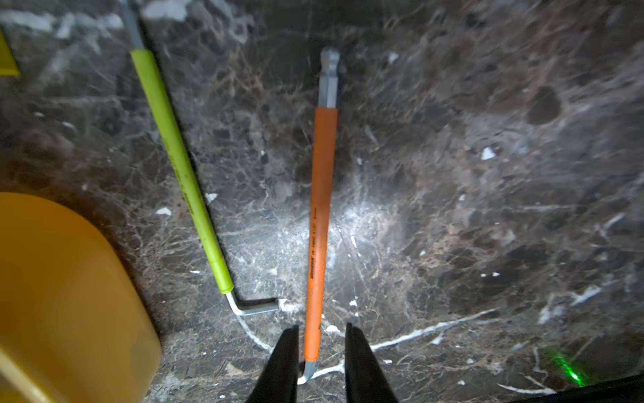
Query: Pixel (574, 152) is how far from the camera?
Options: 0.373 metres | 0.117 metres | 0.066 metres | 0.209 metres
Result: 0.117 metres
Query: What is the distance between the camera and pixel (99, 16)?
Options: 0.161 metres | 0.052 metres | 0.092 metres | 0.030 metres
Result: 0.092 metres
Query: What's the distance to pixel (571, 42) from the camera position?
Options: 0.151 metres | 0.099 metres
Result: 0.099 metres
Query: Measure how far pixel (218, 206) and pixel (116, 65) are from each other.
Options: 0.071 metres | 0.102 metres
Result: 0.071 metres
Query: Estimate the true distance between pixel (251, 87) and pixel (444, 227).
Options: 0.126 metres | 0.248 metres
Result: 0.126 metres
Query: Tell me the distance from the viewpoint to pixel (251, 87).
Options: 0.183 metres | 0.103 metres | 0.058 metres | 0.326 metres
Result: 0.103 metres
